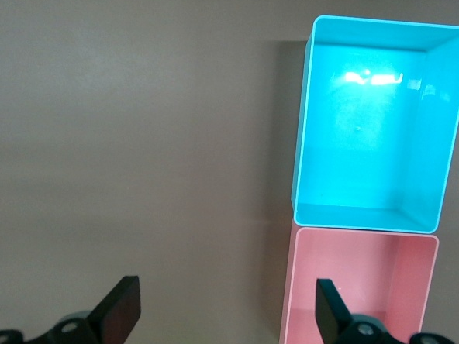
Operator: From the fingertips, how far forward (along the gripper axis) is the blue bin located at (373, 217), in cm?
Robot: 36.9 cm.
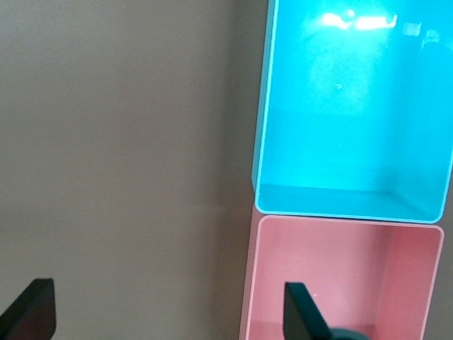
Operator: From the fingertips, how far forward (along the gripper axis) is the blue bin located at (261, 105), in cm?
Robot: 35.5 cm.
